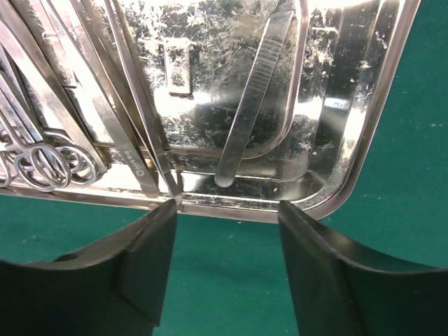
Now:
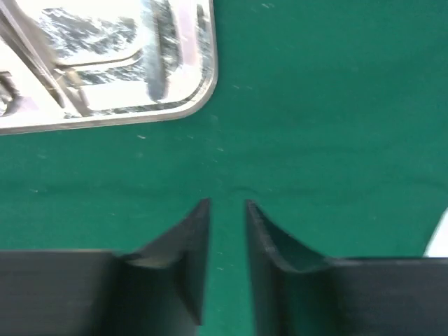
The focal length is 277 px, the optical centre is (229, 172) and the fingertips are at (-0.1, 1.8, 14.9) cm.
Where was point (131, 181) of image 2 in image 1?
[212, 258]
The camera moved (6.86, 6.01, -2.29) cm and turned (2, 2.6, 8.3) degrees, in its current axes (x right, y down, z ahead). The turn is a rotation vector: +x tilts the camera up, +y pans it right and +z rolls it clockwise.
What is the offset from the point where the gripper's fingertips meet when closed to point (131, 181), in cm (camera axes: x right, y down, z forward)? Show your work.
Match in image 1: (212, 258)
Lens distortion: small
Corrected for the turn = (212, 258) rotated by (-2, -2.6, -8.3) degrees = (213, 271)
Disparity in y = 271 - 181 = 90 px
Pixels from centre = 271 - 172 = 99 px
Depth = (focal length × move down - pixels from centre × move ahead) / disparity = (277 × 6.01 - 99 × (-2.29)) / 90 = (1664.77 - (-226.71)) / 90 = 1891.48 / 90 = 21.0 cm
Right of the camera = (x - centre x) × depth / focal length = (131 - 229) × 21.0 / 277 = -7.4 cm
Down from the camera = (y - centre y) × depth / focal length = (181 - 172) × 21.0 / 277 = 0.7 cm
From the fingertips = (right, down, depth) - fingertips = (-7.4, 0.7, 21.0) - (-0.1, 1.8, 14.9) = (-7.3, -1.1, 6.1) cm
Would the fingertips close on that exact spot? no
